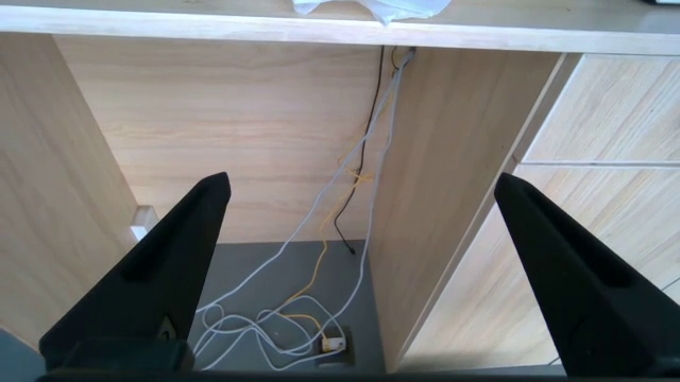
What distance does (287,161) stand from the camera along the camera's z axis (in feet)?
3.236

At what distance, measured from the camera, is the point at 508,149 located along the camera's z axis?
411 millimetres

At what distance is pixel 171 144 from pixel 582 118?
2.914 feet

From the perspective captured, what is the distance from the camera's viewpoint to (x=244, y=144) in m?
0.935

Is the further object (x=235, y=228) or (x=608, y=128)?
(x=235, y=228)

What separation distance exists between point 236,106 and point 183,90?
0.397 ft

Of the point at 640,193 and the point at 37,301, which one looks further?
the point at 37,301

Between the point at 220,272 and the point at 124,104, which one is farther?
the point at 220,272

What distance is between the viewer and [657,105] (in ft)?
1.099

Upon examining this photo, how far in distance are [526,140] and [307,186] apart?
739 mm

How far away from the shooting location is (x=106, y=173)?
88.9cm

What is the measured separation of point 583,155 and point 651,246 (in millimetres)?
276

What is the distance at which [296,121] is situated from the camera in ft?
2.928

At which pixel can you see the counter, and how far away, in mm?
(159, 24), 247 mm

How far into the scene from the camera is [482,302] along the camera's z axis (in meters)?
0.634

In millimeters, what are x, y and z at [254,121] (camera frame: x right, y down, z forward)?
(-211, -198, 886)

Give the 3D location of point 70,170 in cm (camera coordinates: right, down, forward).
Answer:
(-57.4, -6.7, 75.9)

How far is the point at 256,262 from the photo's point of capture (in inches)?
46.55
